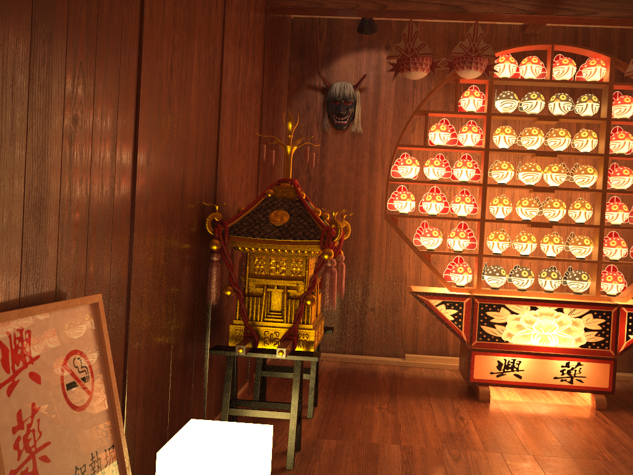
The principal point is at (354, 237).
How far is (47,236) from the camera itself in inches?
50.1

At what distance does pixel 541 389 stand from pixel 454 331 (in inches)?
30.7

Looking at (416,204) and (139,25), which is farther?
(416,204)

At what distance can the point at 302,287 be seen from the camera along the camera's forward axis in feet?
8.07

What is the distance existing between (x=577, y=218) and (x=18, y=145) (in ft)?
10.1

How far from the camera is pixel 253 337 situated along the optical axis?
93.5 inches

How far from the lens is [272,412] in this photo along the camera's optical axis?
2.25 meters

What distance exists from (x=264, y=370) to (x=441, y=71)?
8.17 feet

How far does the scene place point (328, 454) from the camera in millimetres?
2375

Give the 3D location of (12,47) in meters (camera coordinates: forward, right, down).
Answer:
(1.12, -0.70, -0.39)

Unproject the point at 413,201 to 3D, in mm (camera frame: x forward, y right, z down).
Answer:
(3451, 373, -228)

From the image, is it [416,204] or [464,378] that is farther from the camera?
[416,204]

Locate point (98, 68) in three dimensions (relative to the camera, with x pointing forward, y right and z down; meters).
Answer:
(1.45, -0.68, -0.45)

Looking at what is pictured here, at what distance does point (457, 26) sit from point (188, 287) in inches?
114

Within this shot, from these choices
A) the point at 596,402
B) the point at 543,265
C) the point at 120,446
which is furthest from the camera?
the point at 543,265

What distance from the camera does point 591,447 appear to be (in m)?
2.62

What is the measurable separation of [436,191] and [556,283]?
94 centimetres

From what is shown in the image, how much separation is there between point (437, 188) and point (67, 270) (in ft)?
8.37

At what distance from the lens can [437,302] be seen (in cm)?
331

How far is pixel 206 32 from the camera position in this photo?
2258mm

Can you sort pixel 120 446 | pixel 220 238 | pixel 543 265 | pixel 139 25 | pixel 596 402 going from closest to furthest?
1. pixel 120 446
2. pixel 139 25
3. pixel 220 238
4. pixel 596 402
5. pixel 543 265

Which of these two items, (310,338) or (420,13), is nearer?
(310,338)

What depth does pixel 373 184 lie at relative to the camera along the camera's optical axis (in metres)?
4.07
